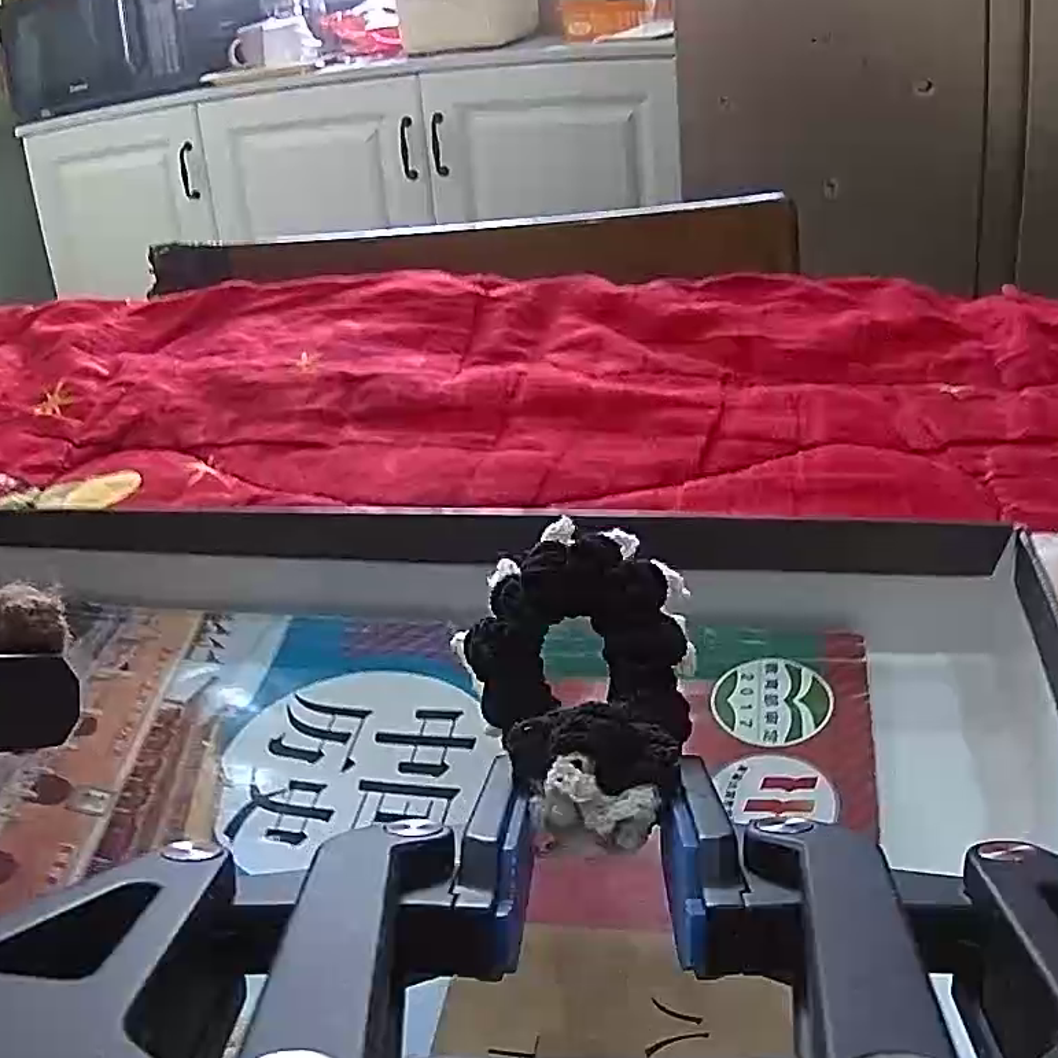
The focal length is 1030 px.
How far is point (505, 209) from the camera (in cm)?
168.4
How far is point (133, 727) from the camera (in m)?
0.248
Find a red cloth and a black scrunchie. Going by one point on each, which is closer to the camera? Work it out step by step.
Red cloth: at (785, 397), depth ≈ 40.1 cm
Black scrunchie: at (633, 737), depth ≈ 13.1 cm
Comparison: 13.1 < 40.1
Answer: black scrunchie
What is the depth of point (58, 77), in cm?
170.8
